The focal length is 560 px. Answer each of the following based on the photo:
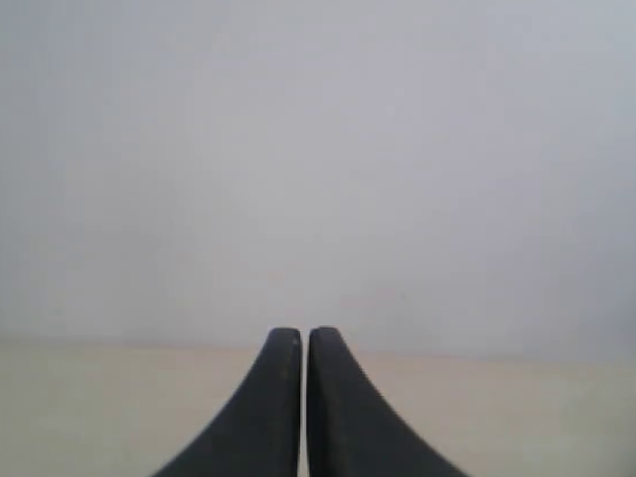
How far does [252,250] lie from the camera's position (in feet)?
2.315

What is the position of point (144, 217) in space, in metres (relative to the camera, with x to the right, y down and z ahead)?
(-0.216, -0.026, 0.695)

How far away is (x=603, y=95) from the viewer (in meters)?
0.625

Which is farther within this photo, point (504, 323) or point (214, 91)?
point (504, 323)

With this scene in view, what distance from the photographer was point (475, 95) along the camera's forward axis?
2.065ft

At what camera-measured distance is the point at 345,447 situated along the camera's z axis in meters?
0.075

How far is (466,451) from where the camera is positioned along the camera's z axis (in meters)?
0.574

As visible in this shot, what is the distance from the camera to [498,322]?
0.731 m

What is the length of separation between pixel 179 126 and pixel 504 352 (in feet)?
1.633

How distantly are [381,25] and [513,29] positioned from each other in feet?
0.456

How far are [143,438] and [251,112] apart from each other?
0.368 metres

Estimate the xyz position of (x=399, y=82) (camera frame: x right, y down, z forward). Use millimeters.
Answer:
(91, -175, 627)

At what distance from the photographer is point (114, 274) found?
2.372 feet

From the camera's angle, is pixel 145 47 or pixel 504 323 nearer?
pixel 145 47

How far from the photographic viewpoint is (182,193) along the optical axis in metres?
0.682

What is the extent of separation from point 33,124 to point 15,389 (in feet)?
1.008

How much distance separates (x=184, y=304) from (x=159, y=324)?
0.154ft

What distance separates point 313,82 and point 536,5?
0.246 metres

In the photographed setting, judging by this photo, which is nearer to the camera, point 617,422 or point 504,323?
point 617,422

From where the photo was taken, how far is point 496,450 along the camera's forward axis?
0.577 m

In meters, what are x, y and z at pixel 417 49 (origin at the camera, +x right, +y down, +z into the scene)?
(0.109, -0.207, 0.613)
